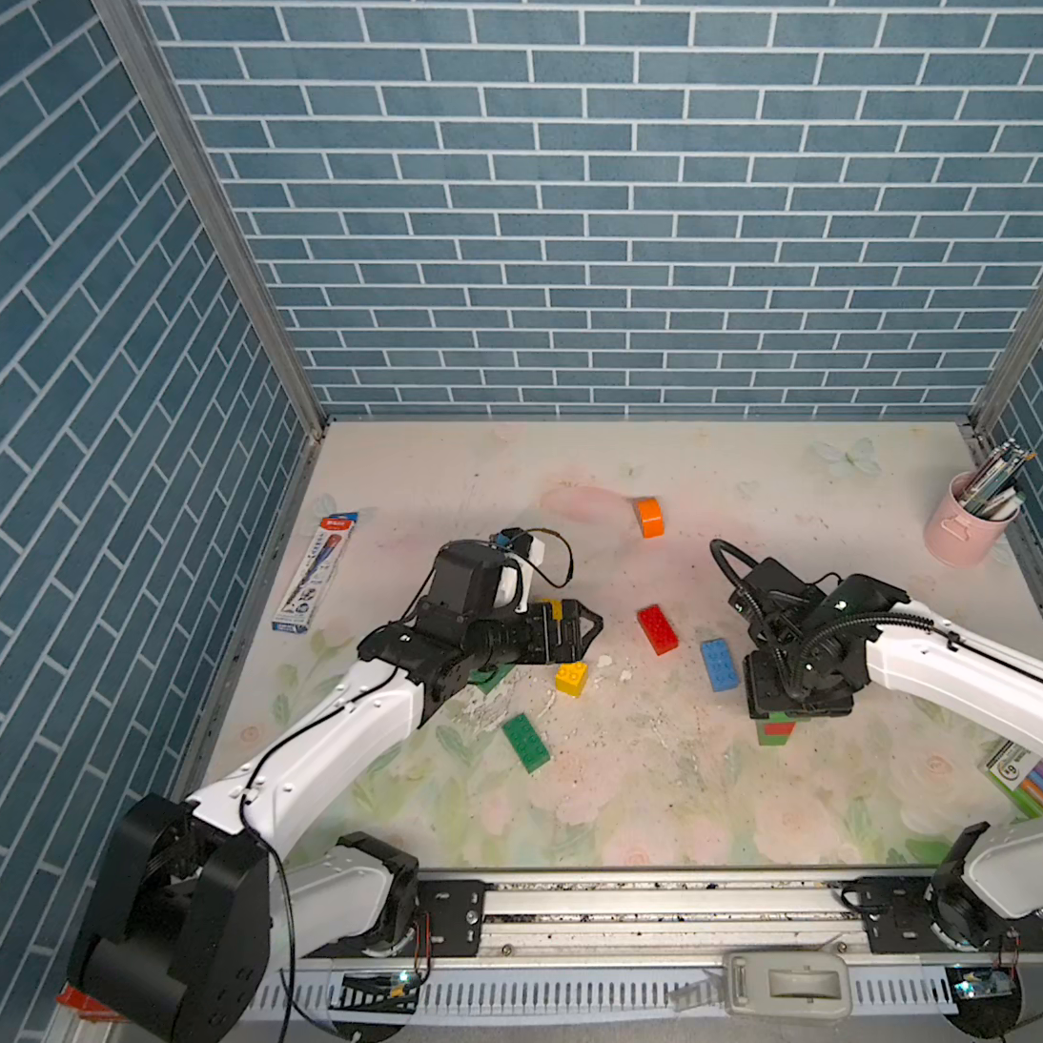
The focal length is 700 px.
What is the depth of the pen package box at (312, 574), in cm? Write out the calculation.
Physical size ≈ 20.1 cm
Endpoints: (284, 634), (341, 513)
Size in the image = sqrt((341 - 284)^2 + (634 - 513)^2) = 134 px
Distance from the camera = focal length * physical size / size in the image = 700 * 20.1 / 134 = 105.0 cm
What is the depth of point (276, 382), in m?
1.160
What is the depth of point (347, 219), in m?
0.982
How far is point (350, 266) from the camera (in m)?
1.030
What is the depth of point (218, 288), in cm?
99.6
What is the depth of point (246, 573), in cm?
106.7
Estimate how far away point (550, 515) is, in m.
1.113
